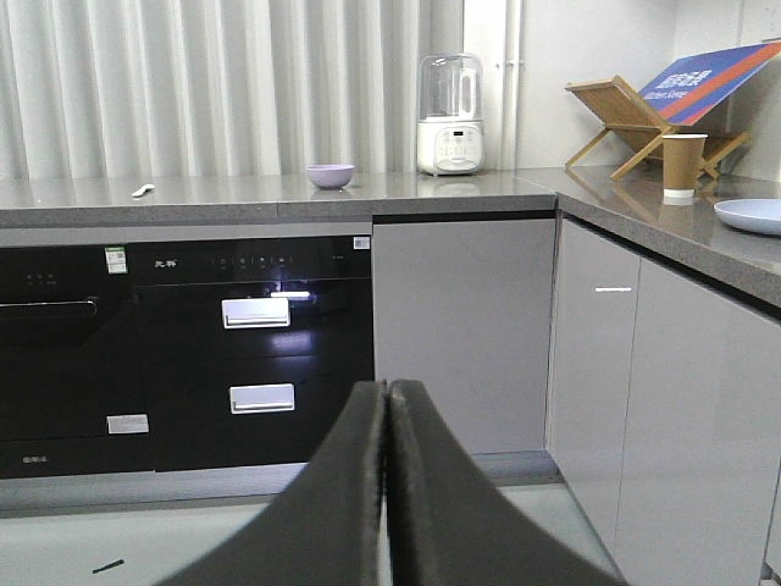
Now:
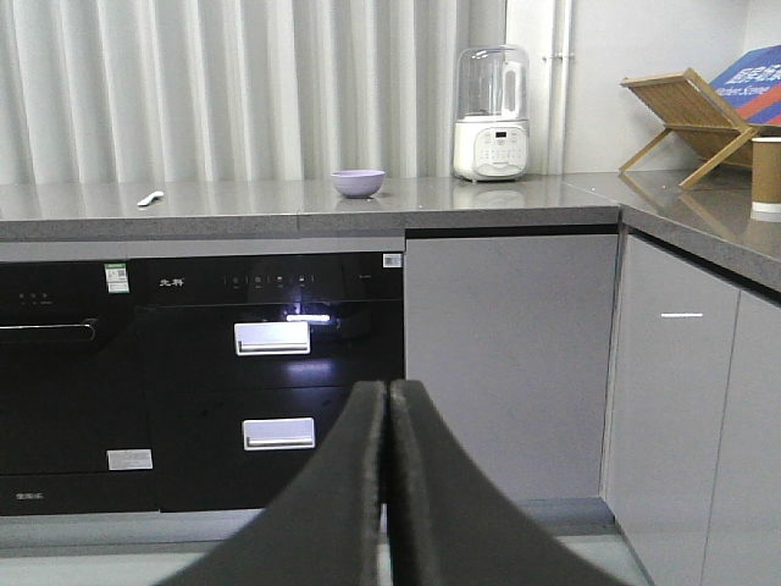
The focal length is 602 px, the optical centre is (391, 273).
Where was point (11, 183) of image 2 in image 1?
[8, 178]
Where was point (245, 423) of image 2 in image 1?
[232, 389]
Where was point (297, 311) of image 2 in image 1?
[278, 289]
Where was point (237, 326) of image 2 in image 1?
[224, 302]
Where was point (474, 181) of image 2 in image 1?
[435, 175]
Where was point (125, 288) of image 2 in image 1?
[123, 269]
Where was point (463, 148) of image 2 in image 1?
[424, 145]
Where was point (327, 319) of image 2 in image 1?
[307, 295]
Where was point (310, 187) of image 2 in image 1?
[287, 181]
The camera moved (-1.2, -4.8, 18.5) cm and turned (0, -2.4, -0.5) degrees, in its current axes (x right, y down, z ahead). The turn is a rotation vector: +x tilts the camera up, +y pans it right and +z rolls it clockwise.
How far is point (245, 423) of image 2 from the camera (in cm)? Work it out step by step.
Same point in image 1: (232, 389)
Lens distortion: small
Without the rotation = (232, 389) rotated by (0, 2.4, 0.5) degrees = (258, 387)
Disparity in y = 387 - 423 = -36 px
Pixels from centre = 387 - 273 = 114 px
Depth = (focal length * move down - pixels from centre * move ahead) / disparity = (602 * (-4.8) - 114 * 18.5) / (-36) = (-2889.6 - 2109) / (-36) = -4998.6 / (-36) = 138.9 cm
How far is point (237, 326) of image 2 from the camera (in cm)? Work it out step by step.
Same point in image 1: (224, 302)
Lens distortion: small
Without the rotation = (224, 302) rotated by (0, 2.4, 0.5) degrees = (251, 300)
Disparity in y = 300 - 326 = -26 px
Pixels from centre = 300 - 273 = 27 px
Depth = (focal length * move down - pixels from centre * move ahead) / disparity = (602 * (-4.8) - 27 * 18.5) / (-26) = (-2889.6 - 499.5) / (-26) = -3389.1 / (-26) = 130.3 cm
